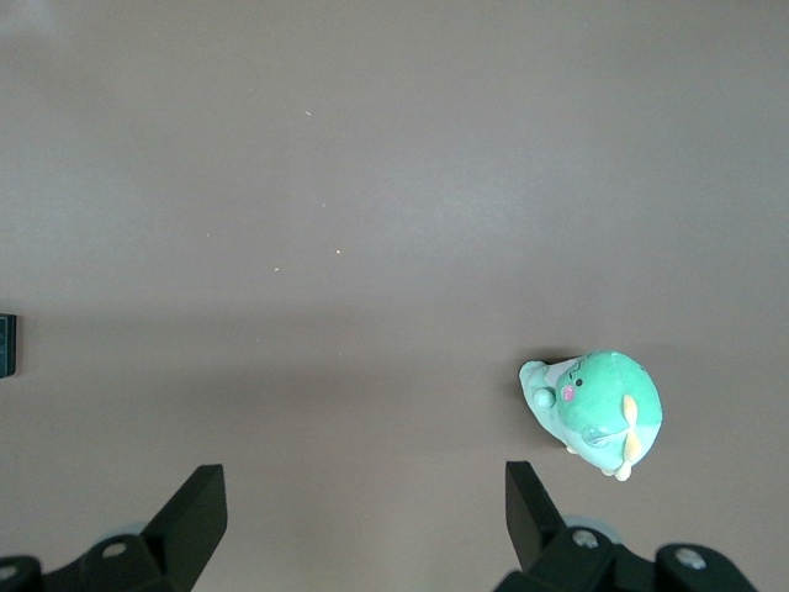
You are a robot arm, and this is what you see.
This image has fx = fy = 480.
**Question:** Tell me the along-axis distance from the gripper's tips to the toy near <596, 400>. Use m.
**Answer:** About 0.302 meters

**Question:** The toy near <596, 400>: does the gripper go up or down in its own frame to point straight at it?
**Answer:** Down

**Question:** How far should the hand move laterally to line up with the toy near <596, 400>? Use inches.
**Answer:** Right 8.3 inches

